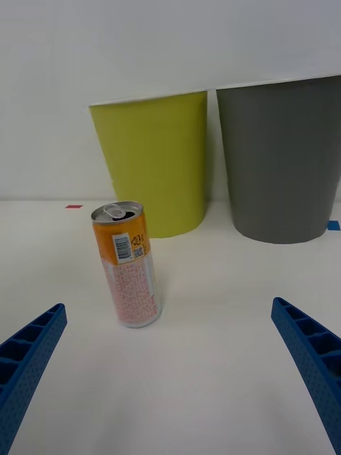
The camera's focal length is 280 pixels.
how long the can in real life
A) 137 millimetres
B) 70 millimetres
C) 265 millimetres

A

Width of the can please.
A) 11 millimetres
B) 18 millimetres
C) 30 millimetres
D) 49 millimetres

D

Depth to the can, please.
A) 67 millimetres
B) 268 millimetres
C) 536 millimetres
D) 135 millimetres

B

